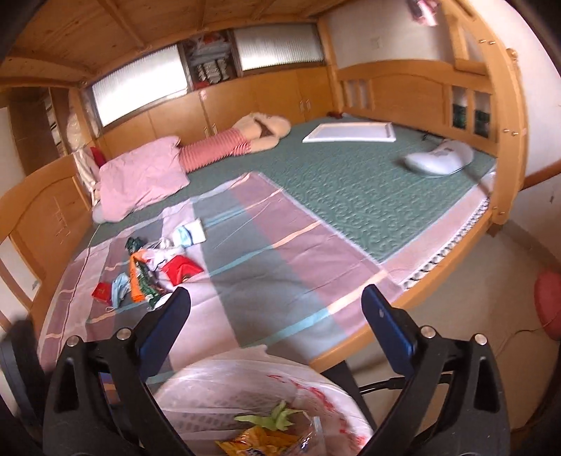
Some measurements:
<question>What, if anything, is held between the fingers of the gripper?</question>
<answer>The gripper is not holding anything.</answer>
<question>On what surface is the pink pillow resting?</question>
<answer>On a bed</answer>
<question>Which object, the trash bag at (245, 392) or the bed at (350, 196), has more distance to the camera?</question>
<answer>The farther one is the bed.</answer>
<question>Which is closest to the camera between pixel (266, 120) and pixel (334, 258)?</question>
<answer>It looks like pixel (334, 258) is nearer.</answer>
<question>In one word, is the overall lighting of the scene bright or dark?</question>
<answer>Bright</answer>
